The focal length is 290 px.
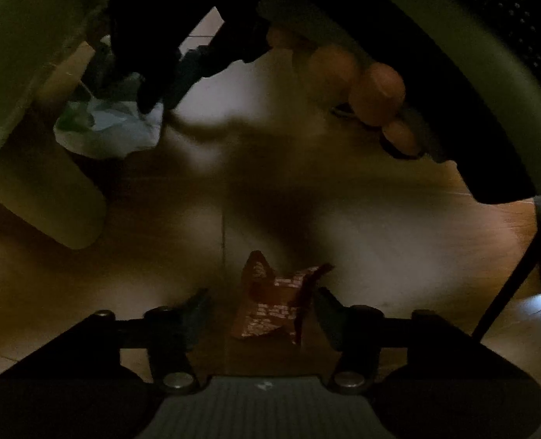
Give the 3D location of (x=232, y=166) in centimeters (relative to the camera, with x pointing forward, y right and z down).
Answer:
(18.8, -2.5, -3.4)

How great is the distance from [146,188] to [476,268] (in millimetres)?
257

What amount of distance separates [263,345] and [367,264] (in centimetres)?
8.3

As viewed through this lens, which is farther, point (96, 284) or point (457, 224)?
point (457, 224)

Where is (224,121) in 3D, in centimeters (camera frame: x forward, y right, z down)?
(19.8, -3.2, -6.9)

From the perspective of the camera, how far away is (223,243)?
17.3 cm

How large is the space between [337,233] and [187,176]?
0.103m

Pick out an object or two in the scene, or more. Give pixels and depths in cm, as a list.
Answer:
- wooden floor [384, 237]: 18.8 cm

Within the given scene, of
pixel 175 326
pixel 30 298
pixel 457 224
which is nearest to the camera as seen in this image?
pixel 175 326

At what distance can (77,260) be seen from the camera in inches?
6.19

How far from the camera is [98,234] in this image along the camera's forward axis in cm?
16.3

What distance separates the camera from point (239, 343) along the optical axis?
158mm

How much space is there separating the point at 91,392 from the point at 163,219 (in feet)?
0.433

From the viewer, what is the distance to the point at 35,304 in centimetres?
14.4

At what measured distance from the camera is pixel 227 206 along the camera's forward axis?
0.180 m

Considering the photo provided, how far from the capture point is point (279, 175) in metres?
0.191

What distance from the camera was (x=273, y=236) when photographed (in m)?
0.179

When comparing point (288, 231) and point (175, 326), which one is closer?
point (175, 326)
